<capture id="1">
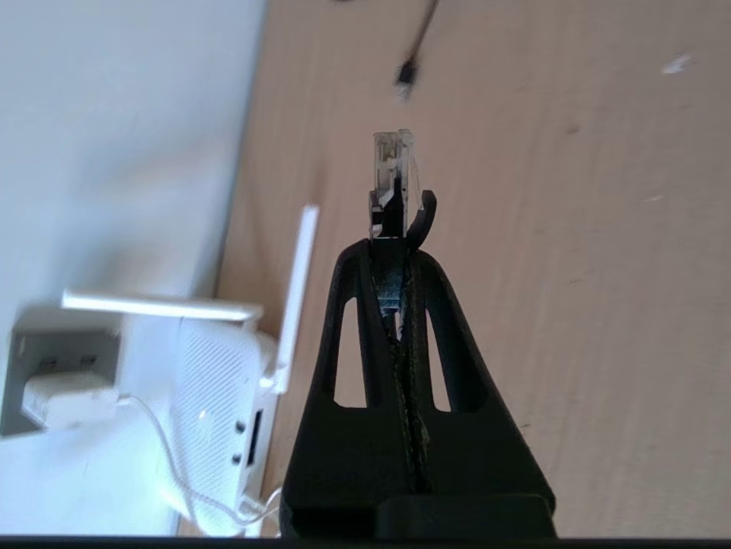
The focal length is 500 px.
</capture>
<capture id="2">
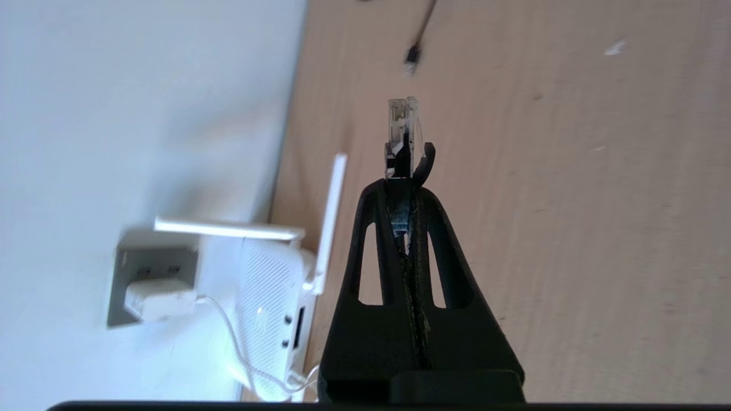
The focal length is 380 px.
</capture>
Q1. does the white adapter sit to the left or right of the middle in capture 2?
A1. left

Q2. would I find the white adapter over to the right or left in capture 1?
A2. left

